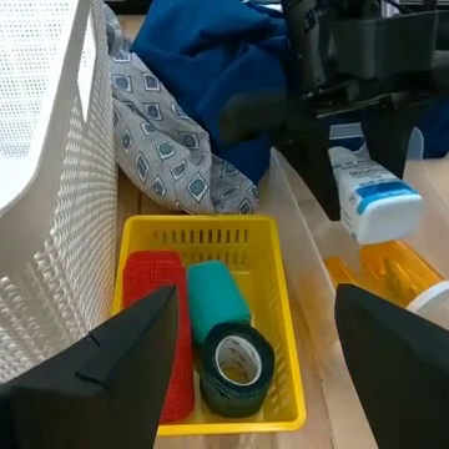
Q1. Does the teal roll at pixel 216,292 appear on the left or right relative to the tool tip?
(1) left
(2) right
A1. 1

Q2. Next target the small yellow basket at pixel 283,313: what gripper-frame move gets the fingertips there?
(1) left by 0.029m, then down by 0.085m, then forward by 0.131m
(2) right by 0.029m, then down by 0.085m, then forward by 0.131m
(3) right by 0.029m, then up by 0.085m, then forward by 0.131m
(4) left by 0.029m, then up by 0.085m, then forward by 0.131m
A2. 2

Q3. How much left-right adjustment before the fingers are lined up with the dark green roll at pixel 236,364?
A3. left by 0.002m

Q4. remaining fingertip advance to the dark green roll at pixel 236,364?
(1) 0.196m
(2) 0.329m
(3) 0.116m
A4. 3

Q5. you need to point at the dark green roll at pixel 236,364 - up or down in your camera picture?
(1) up
(2) down
A5. 2

